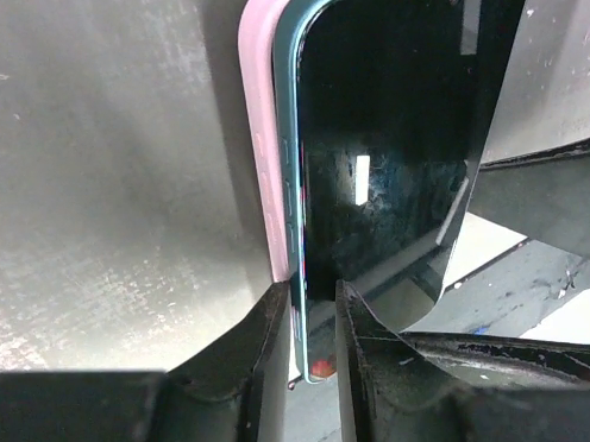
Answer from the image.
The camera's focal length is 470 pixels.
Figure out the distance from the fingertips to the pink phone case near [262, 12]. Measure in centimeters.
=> 8.6
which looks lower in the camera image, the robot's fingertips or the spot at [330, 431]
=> the spot at [330, 431]
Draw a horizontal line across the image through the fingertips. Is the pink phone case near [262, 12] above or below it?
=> above
